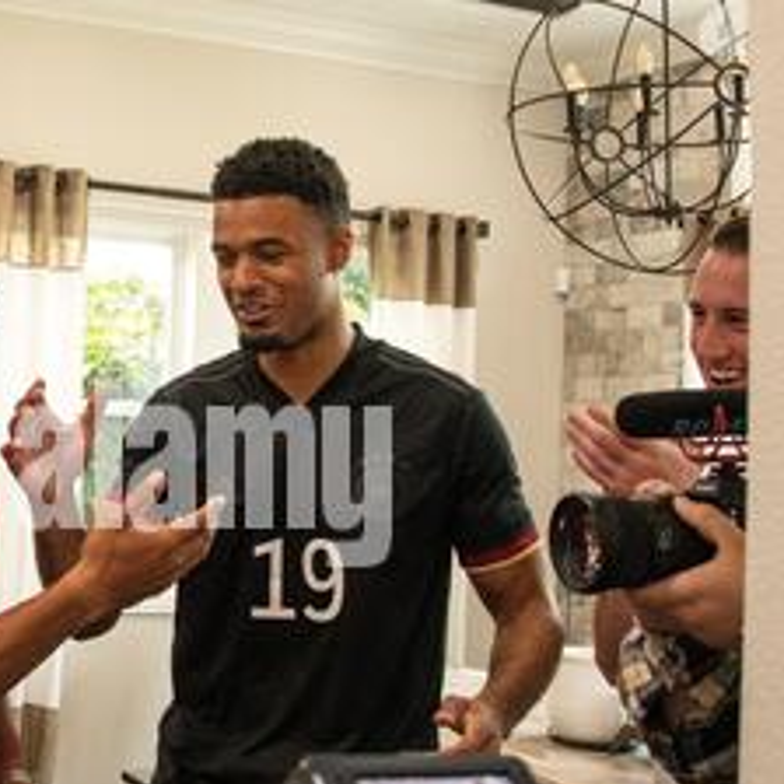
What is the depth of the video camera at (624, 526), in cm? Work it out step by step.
Edge pixels: (645, 391), (645, 587)
Real size ~ 13.7 cm
Size in the image = 587 - 391 = 196 px
Focal length ~ 1310 px
Distance = focal length * real size / size in the image = 1310 * 13.7 / 196 = 91.6 cm
